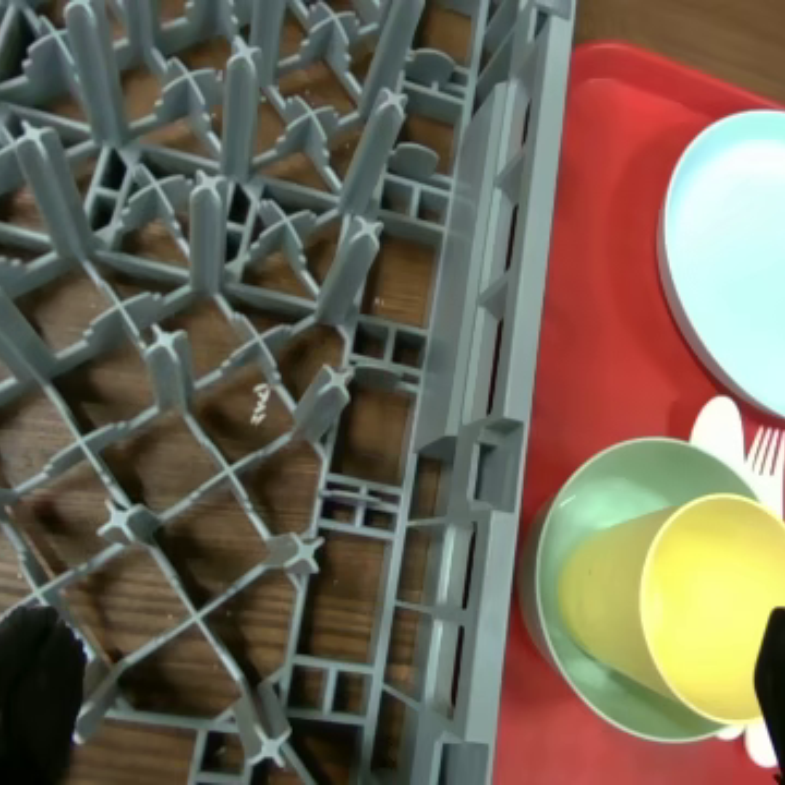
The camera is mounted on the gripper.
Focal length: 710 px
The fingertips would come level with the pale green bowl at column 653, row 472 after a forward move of 19.2 centimetres.
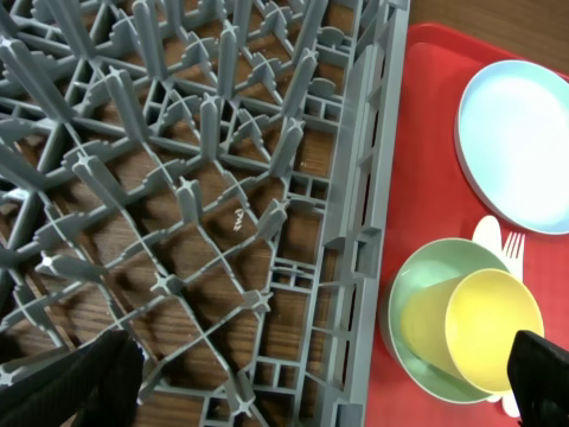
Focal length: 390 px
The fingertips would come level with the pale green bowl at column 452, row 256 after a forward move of 19.2 centimetres.
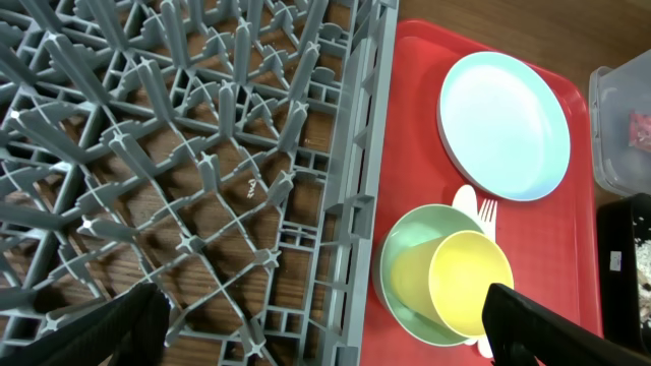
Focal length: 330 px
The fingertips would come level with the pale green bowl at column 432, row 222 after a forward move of 19.3 centimetres.
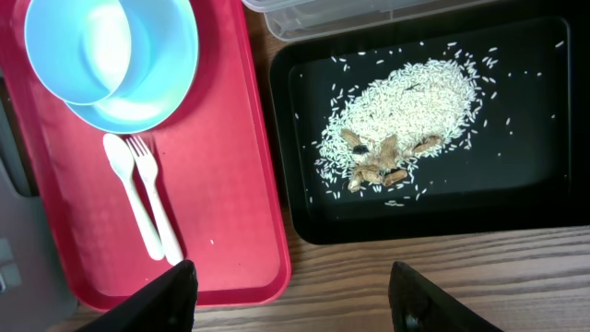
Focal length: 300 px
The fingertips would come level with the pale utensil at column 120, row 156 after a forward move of 24.3 centimetres.
